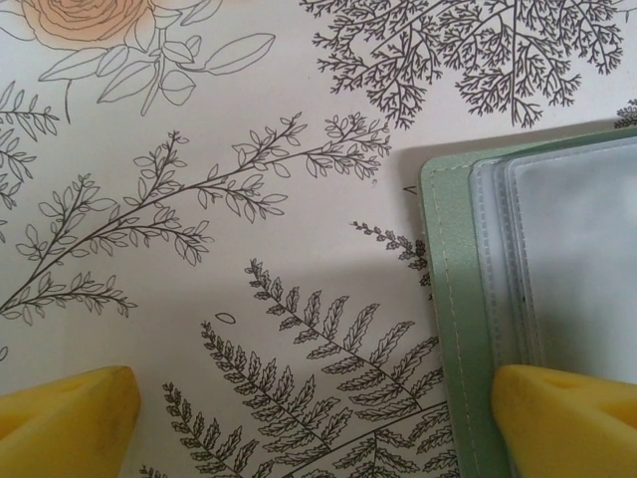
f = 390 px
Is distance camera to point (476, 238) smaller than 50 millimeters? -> no
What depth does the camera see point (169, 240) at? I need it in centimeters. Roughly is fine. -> 10 centimeters
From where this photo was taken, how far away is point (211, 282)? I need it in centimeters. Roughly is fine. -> 10 centimeters
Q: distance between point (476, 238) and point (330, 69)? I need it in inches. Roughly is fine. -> 2 inches
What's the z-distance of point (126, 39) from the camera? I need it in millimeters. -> 105 millimeters
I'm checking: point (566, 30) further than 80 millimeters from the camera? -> yes
